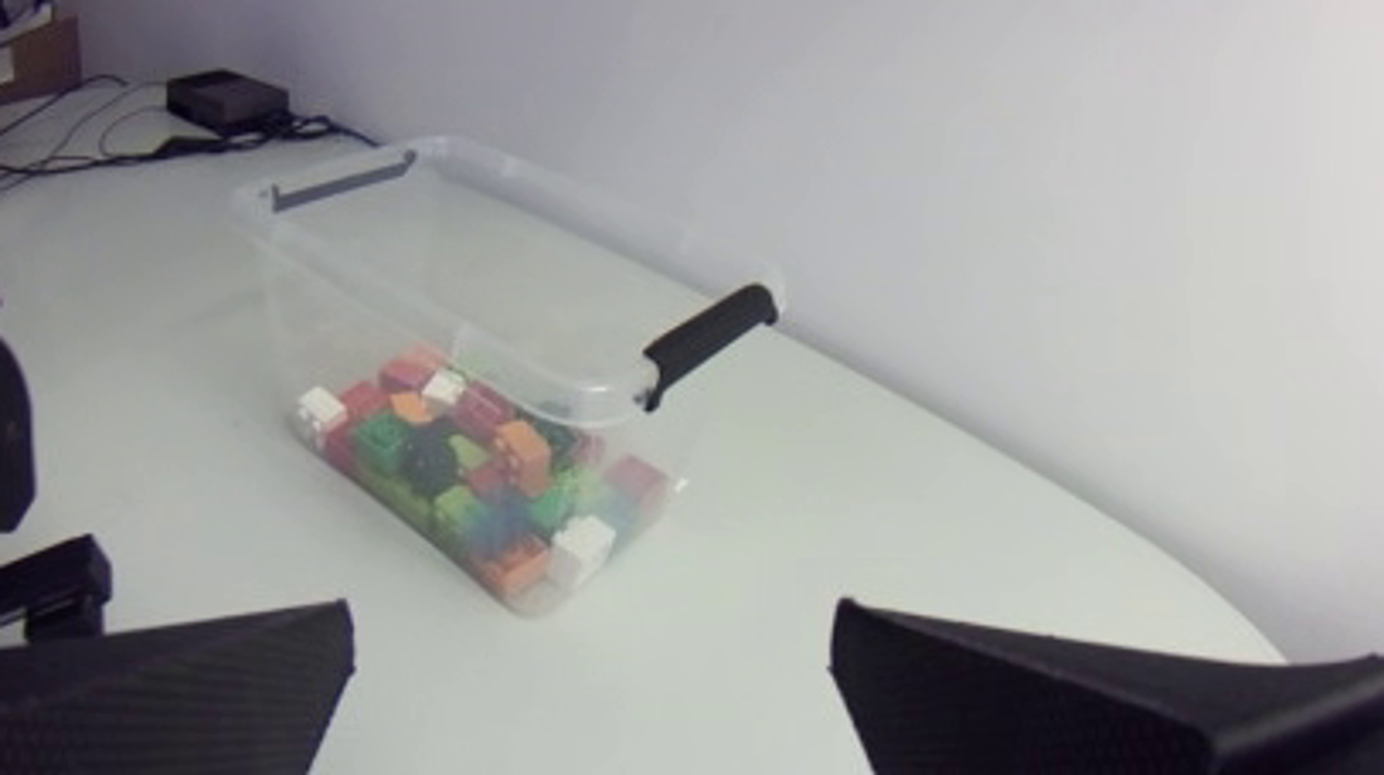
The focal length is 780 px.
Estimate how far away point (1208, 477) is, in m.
0.525
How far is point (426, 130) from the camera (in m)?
0.954
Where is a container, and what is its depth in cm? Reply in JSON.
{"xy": [521, 440], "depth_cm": 34.4}
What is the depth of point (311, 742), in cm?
8.6
